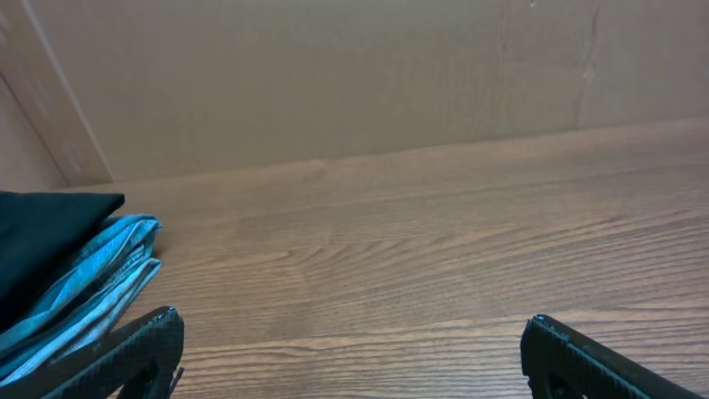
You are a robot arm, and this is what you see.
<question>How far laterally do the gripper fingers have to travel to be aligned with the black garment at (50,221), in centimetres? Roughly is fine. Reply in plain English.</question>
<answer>Compared with the fingertips, the black garment at (50,221) sits off to the side by 28 cm to the left.</answer>
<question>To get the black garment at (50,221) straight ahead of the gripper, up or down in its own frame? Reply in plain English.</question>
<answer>In the gripper's frame, the vertical direction toward the black garment at (50,221) is down.</answer>
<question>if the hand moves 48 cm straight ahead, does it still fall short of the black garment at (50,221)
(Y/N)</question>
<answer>N.</answer>
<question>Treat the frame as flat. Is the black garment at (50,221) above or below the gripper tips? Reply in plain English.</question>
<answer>In the frame, the black garment at (50,221) is above the gripper tips.</answer>
